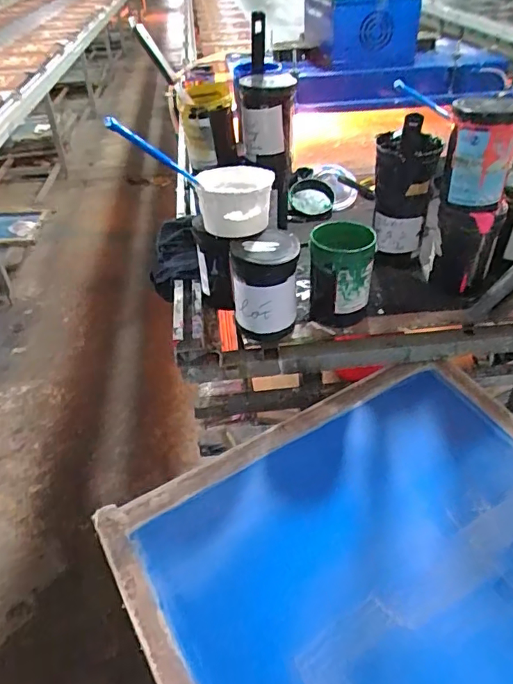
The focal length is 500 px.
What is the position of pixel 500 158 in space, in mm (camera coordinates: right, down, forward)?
(383, -288, 786)

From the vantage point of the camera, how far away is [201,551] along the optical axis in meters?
0.710

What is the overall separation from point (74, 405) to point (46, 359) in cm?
32.1

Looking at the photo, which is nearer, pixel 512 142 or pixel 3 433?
pixel 512 142

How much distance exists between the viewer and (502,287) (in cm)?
84.5

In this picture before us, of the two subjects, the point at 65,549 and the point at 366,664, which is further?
the point at 65,549

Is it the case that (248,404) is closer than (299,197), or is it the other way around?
(248,404)

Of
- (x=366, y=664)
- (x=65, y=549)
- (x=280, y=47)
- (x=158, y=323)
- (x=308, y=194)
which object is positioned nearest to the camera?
(x=366, y=664)

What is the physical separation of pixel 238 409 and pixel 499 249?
599 millimetres

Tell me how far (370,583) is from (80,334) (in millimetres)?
1843

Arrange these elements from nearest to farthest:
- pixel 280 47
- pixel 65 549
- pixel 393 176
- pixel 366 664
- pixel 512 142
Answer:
1. pixel 366 664
2. pixel 512 142
3. pixel 393 176
4. pixel 65 549
5. pixel 280 47

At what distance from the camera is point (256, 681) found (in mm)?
596

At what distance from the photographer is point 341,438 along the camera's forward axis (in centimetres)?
83.0

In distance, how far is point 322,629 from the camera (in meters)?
0.630

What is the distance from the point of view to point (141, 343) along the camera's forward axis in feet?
7.441

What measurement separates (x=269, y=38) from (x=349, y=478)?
7.831 feet

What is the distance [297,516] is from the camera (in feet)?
2.414

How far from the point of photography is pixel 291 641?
623mm

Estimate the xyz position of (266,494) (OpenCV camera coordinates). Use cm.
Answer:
(1.5, 23.2, 76.5)

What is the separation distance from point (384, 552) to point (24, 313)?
2207 millimetres

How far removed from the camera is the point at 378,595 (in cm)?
65.6

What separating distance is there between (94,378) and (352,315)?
5.015ft

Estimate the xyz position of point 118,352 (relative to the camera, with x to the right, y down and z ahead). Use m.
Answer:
(-0.614, 0.048, 2.236)
